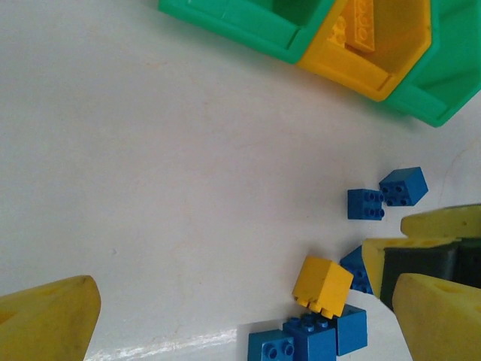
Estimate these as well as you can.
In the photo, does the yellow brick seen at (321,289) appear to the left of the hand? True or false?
False.
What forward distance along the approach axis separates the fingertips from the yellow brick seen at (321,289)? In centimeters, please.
11.3 cm.
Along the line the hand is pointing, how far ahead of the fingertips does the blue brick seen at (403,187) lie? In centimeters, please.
21.9 cm.
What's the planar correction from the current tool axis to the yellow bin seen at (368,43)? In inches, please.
Right: 5.4 in, up: 2.7 in.
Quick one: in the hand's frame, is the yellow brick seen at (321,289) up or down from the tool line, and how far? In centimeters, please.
Down: 11.6 cm.
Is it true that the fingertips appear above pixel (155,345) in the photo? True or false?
True.
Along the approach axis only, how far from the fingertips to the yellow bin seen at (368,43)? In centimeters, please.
28.7 cm.
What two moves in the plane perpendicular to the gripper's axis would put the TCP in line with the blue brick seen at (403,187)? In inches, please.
Right: 6.9 in, down: 3.0 in.
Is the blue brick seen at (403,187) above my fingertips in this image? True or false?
True.
